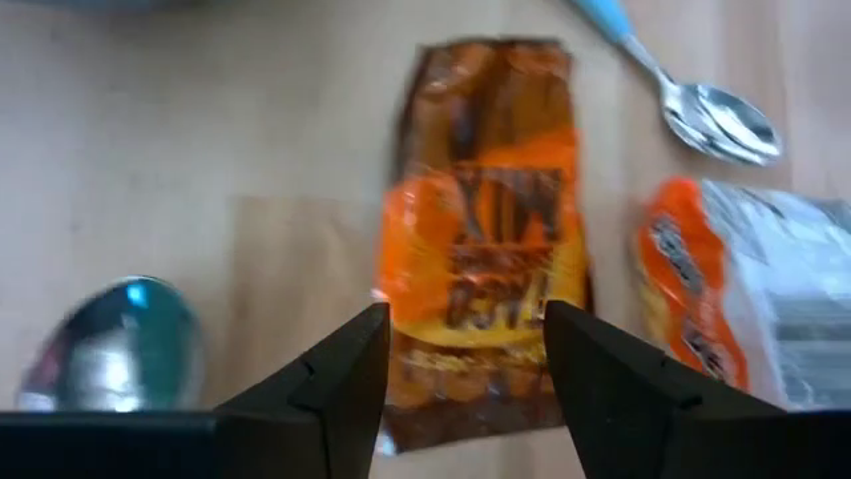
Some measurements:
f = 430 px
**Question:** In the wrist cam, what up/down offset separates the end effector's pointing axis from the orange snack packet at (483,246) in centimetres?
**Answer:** up: 1.3

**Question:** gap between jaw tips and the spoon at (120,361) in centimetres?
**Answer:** 8.6

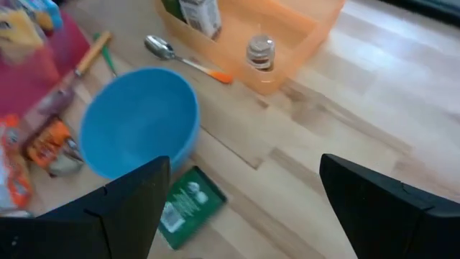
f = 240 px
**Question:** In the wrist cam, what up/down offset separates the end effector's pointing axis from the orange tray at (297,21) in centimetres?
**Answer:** up: 8.5

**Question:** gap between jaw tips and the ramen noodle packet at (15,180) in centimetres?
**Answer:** 36.7

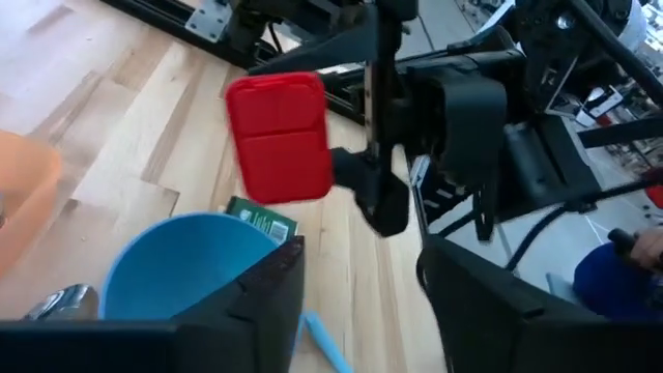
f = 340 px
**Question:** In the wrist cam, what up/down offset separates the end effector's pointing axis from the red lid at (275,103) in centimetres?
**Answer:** up: 4.0

